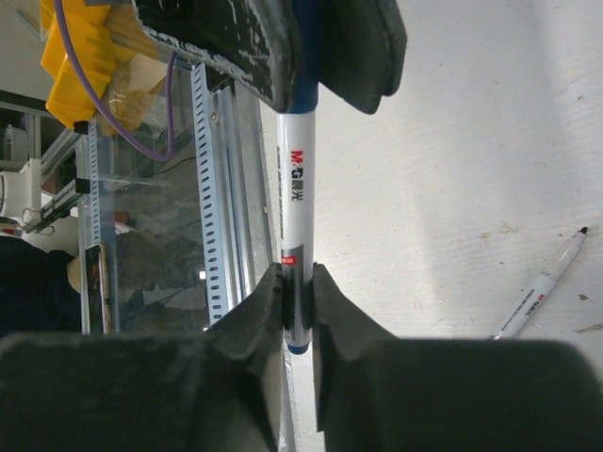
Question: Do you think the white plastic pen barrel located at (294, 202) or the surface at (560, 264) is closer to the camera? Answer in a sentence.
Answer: Of the white plastic pen barrel located at (294, 202) and the surface at (560, 264), the shallower in depth is the white plastic pen barrel located at (294, 202).

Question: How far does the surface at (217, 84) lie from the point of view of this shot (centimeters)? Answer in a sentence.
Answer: The z-distance from the camera to the surface at (217, 84) is 42.5 centimeters.

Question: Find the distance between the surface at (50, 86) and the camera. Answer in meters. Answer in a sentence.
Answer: The surface at (50, 86) is at a depth of 2.227 meters.

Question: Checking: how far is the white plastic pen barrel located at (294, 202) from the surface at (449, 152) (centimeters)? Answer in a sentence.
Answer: Going straight from the white plastic pen barrel located at (294, 202) to the surface at (449, 152) covers 18.5 centimeters.

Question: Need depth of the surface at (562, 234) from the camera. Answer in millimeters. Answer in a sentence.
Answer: The surface at (562, 234) is at a depth of 206 millimeters.

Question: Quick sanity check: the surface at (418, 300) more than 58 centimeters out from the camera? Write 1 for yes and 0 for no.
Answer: 0

